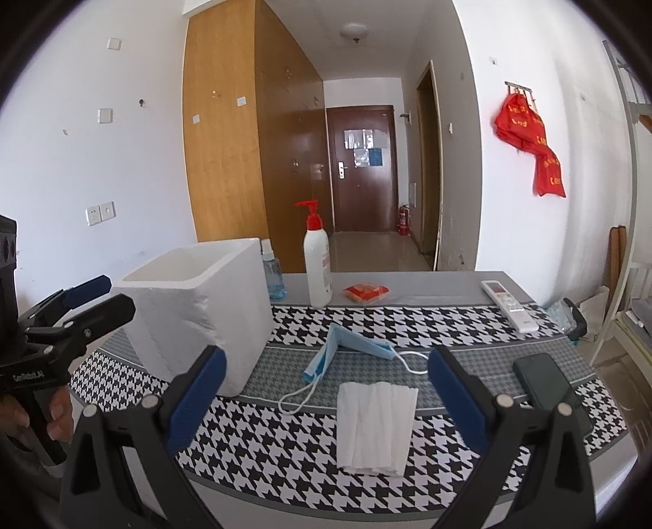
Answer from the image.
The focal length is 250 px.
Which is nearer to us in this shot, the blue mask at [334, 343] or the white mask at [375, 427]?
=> white mask
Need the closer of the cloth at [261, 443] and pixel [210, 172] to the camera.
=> cloth at [261, 443]
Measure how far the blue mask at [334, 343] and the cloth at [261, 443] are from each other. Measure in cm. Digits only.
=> 17.1
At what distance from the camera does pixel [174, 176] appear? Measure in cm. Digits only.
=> 131.9
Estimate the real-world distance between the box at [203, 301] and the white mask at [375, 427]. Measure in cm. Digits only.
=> 21.7
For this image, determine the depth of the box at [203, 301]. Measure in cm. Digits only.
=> 22.6
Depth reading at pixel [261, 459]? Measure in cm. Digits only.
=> 20.0
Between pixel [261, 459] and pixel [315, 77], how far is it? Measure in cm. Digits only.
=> 369.4
